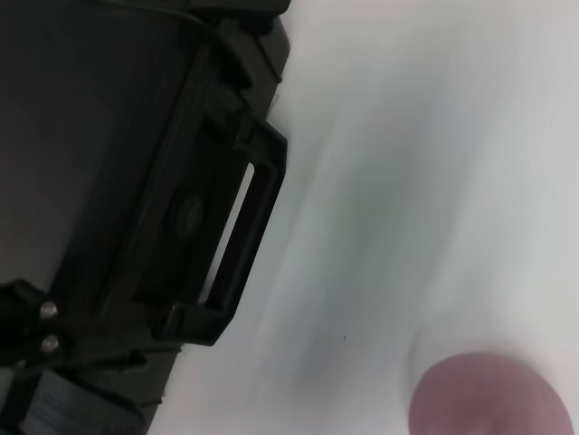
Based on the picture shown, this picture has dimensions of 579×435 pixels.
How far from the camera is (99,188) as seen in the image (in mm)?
212

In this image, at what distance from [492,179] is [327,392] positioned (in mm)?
139

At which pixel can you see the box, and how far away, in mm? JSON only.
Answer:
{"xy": [109, 181], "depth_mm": 214}

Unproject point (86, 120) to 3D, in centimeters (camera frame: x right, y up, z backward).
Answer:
(-7.2, 3.5, -21.6)

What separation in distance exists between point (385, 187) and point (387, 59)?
72mm

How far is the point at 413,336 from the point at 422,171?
8.6 centimetres

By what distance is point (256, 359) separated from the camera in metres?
0.30

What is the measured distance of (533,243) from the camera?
11.13 inches

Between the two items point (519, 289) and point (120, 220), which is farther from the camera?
point (519, 289)

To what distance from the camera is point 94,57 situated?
0.22 metres

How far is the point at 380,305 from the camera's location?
0.29 metres

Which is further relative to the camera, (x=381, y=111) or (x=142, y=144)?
(x=381, y=111)

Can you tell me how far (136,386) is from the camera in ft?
0.91

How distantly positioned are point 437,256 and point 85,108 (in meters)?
0.18

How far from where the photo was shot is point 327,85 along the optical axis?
318 mm

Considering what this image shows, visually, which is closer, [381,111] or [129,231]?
[129,231]

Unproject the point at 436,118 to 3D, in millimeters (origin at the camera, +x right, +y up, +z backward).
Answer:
(86, 50, -301)

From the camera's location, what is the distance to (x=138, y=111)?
0.714 ft

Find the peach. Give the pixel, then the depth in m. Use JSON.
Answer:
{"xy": [488, 399], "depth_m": 0.236}
